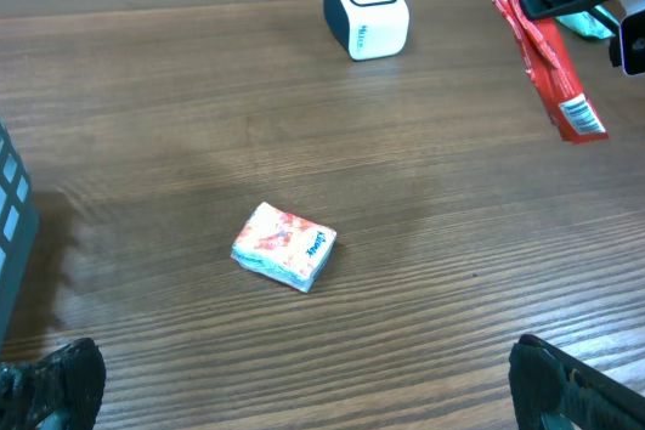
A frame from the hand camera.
Input: To head to the package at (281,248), should the red-and-white packet move down or up in the image?
Output: down
Input: Is the package less wide than 3.5 cm? (yes/no)
Output: no
Input: Which direction, right or left, gets the red-and-white packet over to the package?
Output: left
